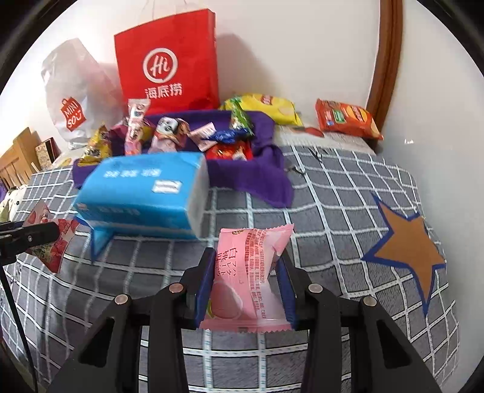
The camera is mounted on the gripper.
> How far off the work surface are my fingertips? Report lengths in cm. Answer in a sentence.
To bring its tips level with the work surface, the hand must descend 4.3 cm.
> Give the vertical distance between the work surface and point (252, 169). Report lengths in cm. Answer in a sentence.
Measured up from the work surface, point (252, 169) is at 3.2 cm.
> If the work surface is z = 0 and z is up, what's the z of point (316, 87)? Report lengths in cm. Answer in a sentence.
Measured up from the work surface, point (316, 87) is at 8.6 cm.
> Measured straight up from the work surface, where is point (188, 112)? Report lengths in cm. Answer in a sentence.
Relative to the work surface, the height of point (188, 112) is 4.0 cm.
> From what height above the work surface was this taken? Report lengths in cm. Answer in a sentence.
The lens's height over the work surface is 16.2 cm.
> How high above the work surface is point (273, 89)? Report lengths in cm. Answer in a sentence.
Measured up from the work surface, point (273, 89) is at 6.4 cm.
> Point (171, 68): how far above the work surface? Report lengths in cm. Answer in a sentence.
Measured up from the work surface, point (171, 68) is at 14.6 cm.
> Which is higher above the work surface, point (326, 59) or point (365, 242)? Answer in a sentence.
Of point (326, 59) and point (365, 242), point (326, 59) is higher.
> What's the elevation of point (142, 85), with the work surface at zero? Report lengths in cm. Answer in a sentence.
Relative to the work surface, the height of point (142, 85) is 12.0 cm.
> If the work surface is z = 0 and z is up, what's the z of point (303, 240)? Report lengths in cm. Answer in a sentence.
Relative to the work surface, the height of point (303, 240) is 0.0 cm.
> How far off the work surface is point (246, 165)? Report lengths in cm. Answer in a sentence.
Measured up from the work surface, point (246, 165) is at 3.5 cm.
